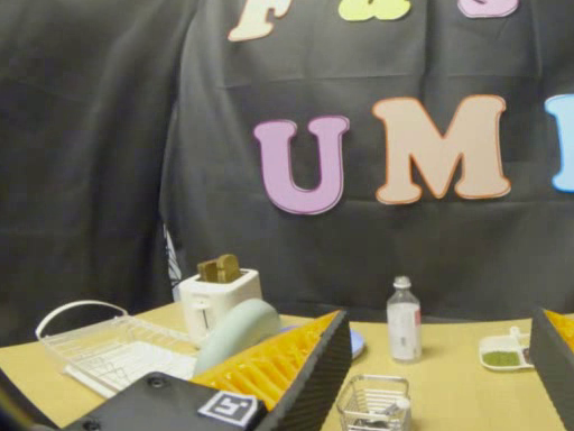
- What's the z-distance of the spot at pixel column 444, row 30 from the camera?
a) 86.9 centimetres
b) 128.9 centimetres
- a
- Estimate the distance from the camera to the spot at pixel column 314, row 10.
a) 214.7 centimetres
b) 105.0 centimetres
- b
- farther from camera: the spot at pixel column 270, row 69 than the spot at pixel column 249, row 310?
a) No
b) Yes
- b
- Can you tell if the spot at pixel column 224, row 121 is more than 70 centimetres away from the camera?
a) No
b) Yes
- b
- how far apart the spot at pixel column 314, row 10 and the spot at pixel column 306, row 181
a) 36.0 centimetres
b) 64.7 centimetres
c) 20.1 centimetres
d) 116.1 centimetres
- b
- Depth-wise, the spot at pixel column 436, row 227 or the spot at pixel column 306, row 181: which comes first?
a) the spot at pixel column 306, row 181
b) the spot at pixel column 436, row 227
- b
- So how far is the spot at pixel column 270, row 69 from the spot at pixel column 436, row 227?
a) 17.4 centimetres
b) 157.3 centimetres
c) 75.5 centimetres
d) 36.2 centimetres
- c
